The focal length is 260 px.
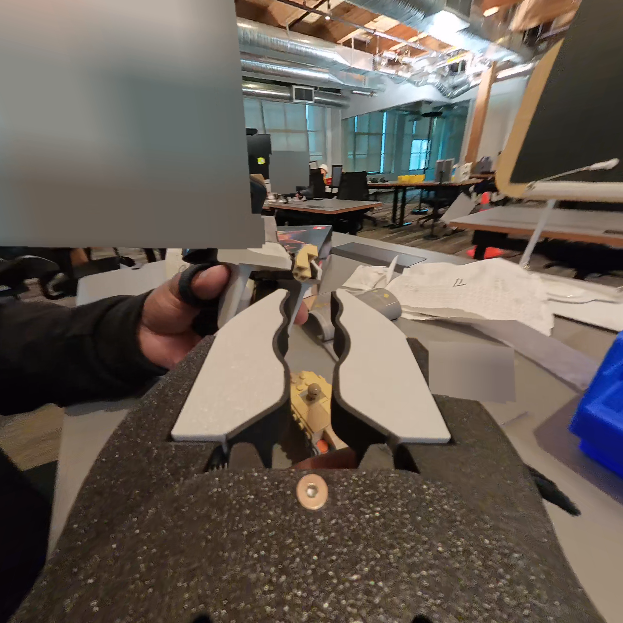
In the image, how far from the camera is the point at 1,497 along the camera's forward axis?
0.171 meters

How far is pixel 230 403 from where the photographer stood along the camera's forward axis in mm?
70

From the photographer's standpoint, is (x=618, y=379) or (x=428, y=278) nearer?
(x=618, y=379)

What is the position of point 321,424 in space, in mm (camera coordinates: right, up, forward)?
(6, -76, 177)

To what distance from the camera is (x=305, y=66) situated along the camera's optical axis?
190.66 inches

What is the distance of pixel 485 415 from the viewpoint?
0.069 metres

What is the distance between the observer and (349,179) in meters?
3.368

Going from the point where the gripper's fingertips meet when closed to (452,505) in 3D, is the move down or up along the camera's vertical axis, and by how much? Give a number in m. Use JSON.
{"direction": "down", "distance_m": 0.045}

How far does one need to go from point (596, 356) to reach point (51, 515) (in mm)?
536

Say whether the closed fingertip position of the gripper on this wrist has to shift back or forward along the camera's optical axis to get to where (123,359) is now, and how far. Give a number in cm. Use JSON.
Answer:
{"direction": "forward", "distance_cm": 9.6}

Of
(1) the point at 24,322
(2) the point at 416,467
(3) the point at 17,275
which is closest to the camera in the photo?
(2) the point at 416,467

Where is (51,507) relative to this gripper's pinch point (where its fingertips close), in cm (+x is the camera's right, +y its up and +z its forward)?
(-18.9, -15.3, 4.7)

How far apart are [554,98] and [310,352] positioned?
0.569 meters

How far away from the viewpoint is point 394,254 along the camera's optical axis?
0.685 m

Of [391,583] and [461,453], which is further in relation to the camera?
[461,453]

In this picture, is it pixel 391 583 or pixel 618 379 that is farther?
pixel 618 379

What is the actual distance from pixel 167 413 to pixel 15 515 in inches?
8.55

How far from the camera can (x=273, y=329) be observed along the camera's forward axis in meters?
0.098

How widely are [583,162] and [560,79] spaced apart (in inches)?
5.66

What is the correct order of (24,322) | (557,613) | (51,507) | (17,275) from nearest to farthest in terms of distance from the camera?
(557,613) < (51,507) < (24,322) < (17,275)

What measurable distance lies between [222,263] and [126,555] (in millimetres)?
149

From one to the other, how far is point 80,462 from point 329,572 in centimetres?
28.0

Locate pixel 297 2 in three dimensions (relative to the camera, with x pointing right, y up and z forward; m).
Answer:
(-0.199, 4.263, 3.609)

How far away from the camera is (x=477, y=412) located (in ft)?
0.228

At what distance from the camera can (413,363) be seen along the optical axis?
84 millimetres

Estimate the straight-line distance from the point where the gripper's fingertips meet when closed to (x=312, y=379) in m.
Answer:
0.091

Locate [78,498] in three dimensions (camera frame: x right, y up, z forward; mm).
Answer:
(-46, -37, 51)
